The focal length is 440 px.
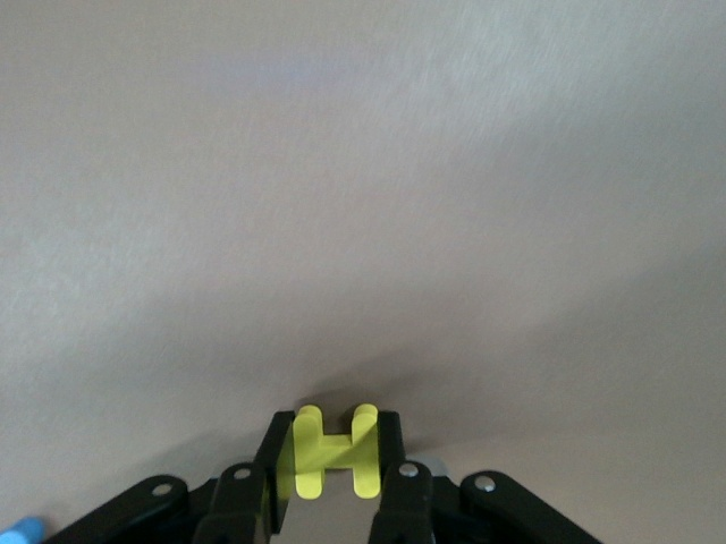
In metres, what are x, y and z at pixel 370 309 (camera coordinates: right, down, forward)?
(0.002, 0.013, 0.157)

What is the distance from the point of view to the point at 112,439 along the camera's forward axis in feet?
0.550

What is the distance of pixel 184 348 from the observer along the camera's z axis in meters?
0.162

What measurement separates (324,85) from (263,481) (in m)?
0.123

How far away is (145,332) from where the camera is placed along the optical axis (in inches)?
6.35

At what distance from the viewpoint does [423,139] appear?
0.149m

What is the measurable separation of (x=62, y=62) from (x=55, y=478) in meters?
0.156

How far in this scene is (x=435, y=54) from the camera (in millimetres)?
145

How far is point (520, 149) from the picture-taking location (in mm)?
148

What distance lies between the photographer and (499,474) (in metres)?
0.110

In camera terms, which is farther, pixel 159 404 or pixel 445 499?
pixel 159 404

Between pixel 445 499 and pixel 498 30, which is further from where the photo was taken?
pixel 498 30

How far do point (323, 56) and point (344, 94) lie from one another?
1.4 cm

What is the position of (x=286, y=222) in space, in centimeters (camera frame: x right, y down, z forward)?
(-2.8, -1.8, 15.4)

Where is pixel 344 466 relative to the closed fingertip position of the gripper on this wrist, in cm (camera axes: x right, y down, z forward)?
(0.4, 0.5, -1.6)

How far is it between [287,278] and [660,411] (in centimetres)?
14.4

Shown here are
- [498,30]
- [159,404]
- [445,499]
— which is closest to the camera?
[445,499]

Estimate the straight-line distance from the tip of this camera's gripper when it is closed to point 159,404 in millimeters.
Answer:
68

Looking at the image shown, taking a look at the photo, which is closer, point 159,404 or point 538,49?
point 538,49

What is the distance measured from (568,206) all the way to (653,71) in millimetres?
51

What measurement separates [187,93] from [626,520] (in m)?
0.223

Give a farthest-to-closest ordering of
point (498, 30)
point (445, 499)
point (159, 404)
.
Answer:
point (159, 404)
point (498, 30)
point (445, 499)

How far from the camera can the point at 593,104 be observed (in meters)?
0.145

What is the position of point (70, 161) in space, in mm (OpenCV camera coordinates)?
(-104, -40, 154)

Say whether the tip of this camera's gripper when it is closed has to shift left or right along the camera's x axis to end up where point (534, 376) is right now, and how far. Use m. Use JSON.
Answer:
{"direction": "right", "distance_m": 0.072}

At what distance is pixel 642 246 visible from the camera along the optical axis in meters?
0.150

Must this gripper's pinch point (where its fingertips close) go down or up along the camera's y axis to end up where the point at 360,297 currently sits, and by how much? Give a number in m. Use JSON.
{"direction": "up", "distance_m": 0.051}
